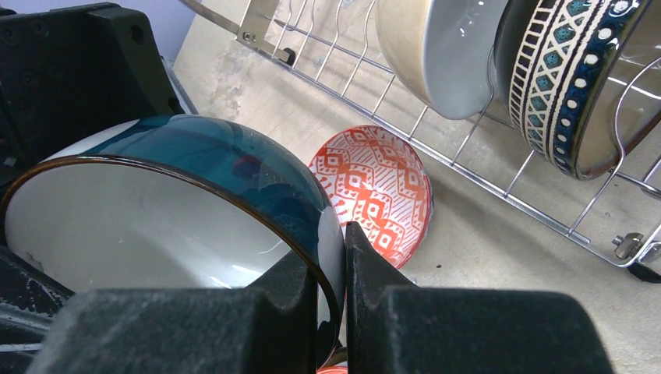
Any idea how far the surface at column 351, row 195 is from the tan bowl near column 436, row 54? Measure in m. If something is missing from the image, reply 'skip'. 0.167 metres
does the surface at column 111, row 39 sit closer to the lens than the surface at column 552, row 233 does
Return a boolean. true
Find a blue patterned bowl. Give the pixel, then the depth in m. If something is missing from the image, reply 'skip'. column 562, row 69, 0.111 metres
